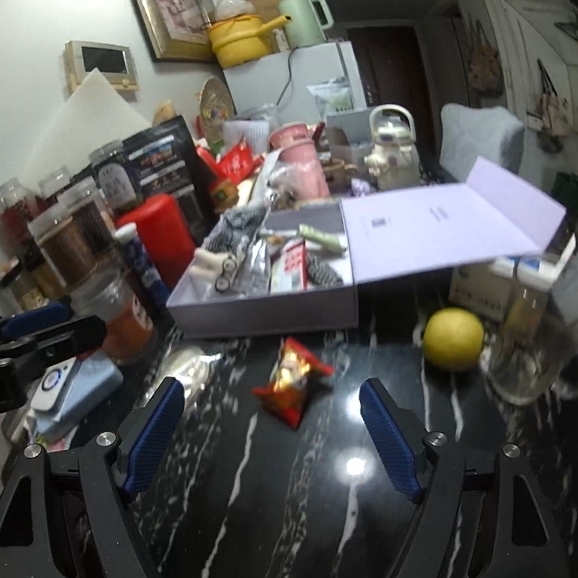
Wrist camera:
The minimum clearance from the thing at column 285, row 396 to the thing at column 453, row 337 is 84 mm.
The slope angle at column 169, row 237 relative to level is 90 deg.
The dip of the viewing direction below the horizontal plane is 36 deg.
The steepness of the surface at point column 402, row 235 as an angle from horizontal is 5 deg.
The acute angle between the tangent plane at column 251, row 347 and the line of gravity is 90 deg.
